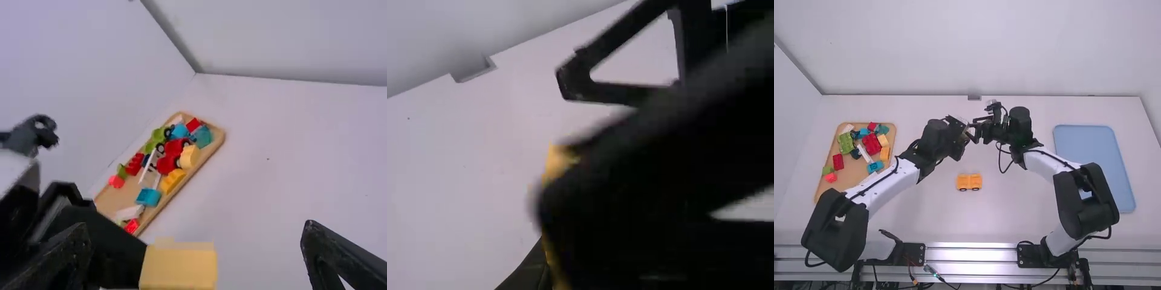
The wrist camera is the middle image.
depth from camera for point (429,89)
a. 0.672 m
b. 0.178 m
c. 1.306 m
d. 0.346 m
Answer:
d.
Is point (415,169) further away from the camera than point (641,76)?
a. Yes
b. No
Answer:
b.
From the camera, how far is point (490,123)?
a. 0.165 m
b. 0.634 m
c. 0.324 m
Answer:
c.
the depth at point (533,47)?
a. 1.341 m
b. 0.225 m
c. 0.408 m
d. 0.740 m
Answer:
c.
